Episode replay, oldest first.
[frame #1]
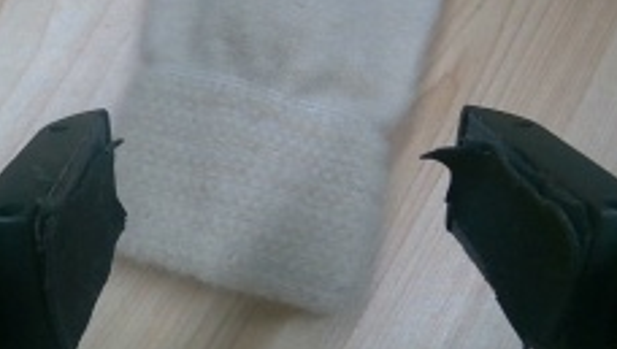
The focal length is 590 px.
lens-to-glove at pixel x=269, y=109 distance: 6 inches
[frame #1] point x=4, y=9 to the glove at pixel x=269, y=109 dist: 4 inches
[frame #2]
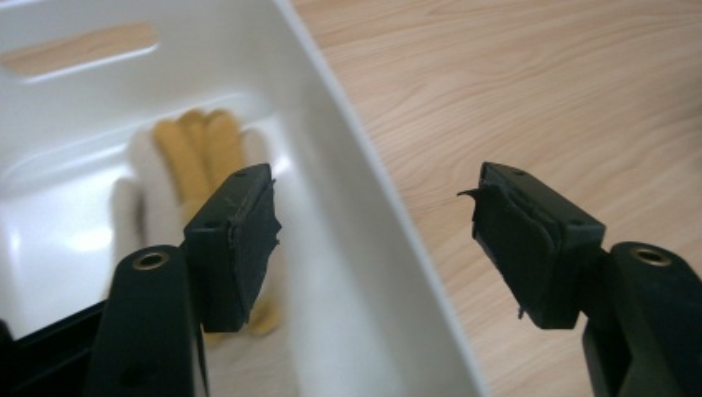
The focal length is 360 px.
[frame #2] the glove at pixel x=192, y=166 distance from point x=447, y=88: 8 inches
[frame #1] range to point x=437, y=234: 7 inches
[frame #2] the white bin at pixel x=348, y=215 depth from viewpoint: 10 inches
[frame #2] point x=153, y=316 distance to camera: 2 inches
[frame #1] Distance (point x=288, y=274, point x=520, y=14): 5 inches
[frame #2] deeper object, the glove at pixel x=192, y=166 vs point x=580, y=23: point x=580, y=23
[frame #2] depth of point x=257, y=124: 10 inches
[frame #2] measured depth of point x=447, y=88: 11 inches
